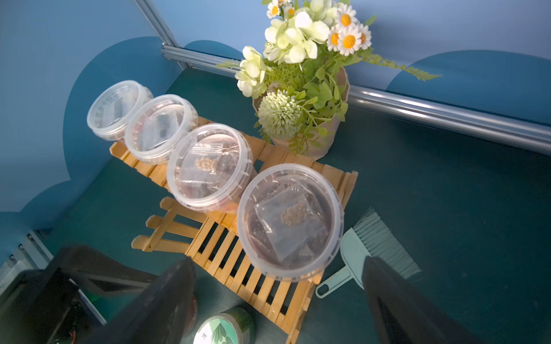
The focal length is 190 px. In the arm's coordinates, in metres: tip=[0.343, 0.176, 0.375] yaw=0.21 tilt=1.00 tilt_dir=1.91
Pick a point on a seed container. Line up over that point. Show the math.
Seed container: pixel (290, 220)
Where the gripper would land: (282, 273)
Error right in the image ~ 0.005 m
Error up in the image ~ 0.029 m
Image right, in the arm's axes = (cos(yaw), sin(yaw)) = (cos(0.21), sin(0.21)) = (0.978, 0.208)
Image up, in the arm's axes = (-sin(yaw), cos(yaw)) = (-0.208, 0.978)
Move = error right * image right + error up * image up = 0.005 * (0.978, 0.208) + 0.029 * (-0.208, 0.978) = (-0.001, 0.029) m
Target = tip + move = (0.343, 0.176) + (-0.001, 0.029) = (0.342, 0.205) m
Distance to move = sqrt((-0.001)**2 + 0.029**2) = 0.029 m
Lined up before moving (within 0.02 m)? 0.029 >= 0.02, so no
